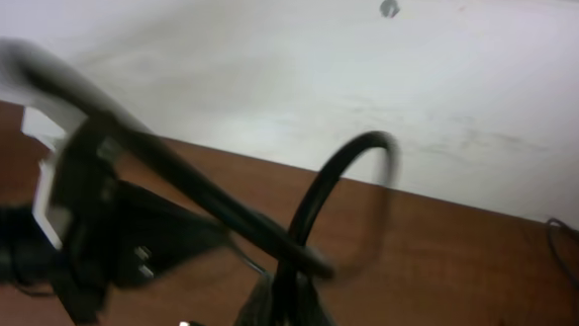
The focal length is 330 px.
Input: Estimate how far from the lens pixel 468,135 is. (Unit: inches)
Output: 17 inches
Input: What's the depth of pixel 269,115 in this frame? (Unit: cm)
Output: 49 centimeters
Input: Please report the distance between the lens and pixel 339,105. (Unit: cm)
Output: 44 centimeters
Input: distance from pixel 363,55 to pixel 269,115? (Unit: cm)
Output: 18 centimeters
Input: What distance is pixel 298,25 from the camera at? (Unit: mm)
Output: 347 millimeters
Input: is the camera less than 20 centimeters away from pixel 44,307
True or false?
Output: False
